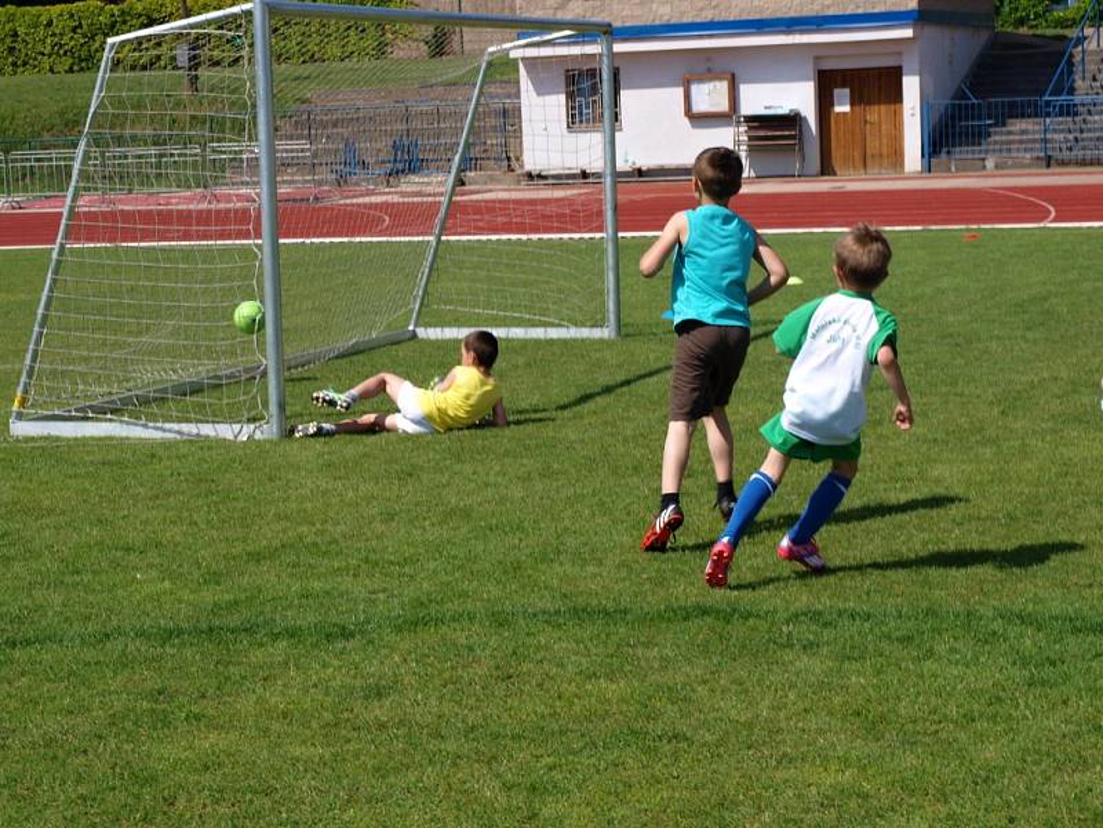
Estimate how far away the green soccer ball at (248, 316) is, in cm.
1167.2
